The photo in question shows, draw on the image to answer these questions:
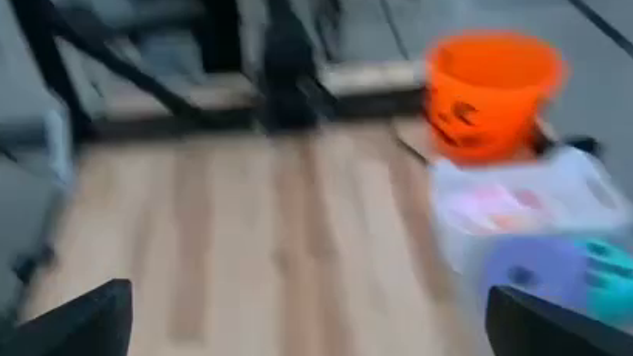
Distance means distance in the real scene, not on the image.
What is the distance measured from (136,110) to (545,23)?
2770 mm

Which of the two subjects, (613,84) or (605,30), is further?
(605,30)

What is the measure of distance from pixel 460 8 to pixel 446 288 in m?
2.93

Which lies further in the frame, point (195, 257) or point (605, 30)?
point (605, 30)

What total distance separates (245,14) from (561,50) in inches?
86.81

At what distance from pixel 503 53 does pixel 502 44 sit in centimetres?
1.4

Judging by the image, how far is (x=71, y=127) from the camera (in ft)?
2.70

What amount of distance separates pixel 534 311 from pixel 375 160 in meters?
0.70

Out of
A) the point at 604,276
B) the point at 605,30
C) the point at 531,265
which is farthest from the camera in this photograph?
the point at 605,30

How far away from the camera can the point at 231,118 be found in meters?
0.86

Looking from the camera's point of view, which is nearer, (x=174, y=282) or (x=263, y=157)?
(x=174, y=282)

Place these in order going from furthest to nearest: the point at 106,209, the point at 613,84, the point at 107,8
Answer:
1. the point at 613,84
2. the point at 107,8
3. the point at 106,209

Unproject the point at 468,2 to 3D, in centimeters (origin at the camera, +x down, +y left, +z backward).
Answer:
(-106.7, -91.3, -327.5)

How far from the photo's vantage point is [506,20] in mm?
3076

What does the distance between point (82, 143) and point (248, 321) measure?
0.47m

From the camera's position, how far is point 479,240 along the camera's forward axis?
56.8 cm

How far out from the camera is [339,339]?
1.840ft

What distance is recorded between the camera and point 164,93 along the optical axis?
0.81 metres

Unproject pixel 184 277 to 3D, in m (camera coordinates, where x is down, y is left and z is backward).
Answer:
(0.128, 0.169, -0.624)

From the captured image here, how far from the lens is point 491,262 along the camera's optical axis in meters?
0.49

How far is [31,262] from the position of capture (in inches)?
25.16

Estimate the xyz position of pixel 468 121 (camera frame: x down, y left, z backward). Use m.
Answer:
(-0.077, -0.208, -0.733)

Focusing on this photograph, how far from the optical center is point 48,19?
70.7 centimetres
